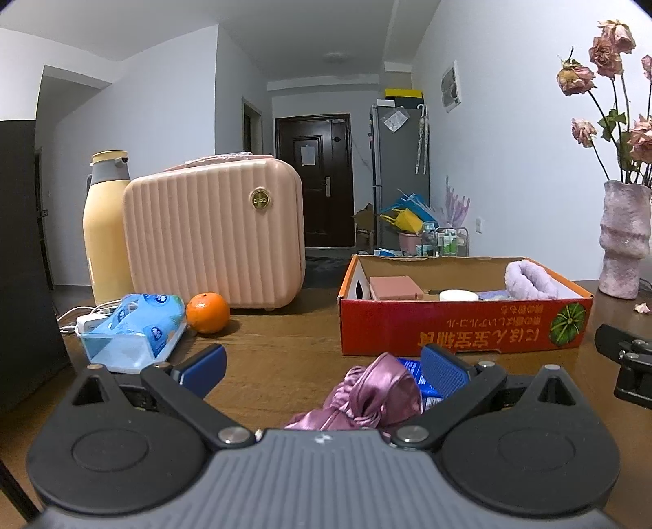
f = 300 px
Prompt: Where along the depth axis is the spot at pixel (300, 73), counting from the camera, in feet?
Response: I'd estimate 12.3 ft.

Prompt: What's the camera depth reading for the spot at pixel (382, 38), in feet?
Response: That's 8.6 ft.

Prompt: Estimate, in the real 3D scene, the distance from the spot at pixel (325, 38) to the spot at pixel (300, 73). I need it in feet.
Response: Approximately 3.8 ft.

